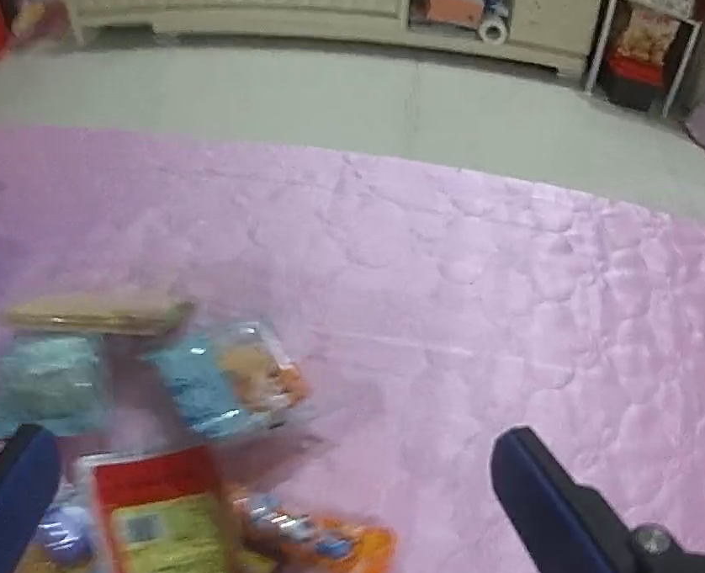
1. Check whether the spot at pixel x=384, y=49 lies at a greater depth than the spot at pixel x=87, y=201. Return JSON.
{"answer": true}
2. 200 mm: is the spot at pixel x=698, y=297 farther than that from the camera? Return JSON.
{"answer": true}
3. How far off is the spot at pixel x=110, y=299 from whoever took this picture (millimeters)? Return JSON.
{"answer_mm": 321}
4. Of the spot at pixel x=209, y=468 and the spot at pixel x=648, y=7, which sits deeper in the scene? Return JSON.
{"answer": "spot at pixel x=648, y=7"}
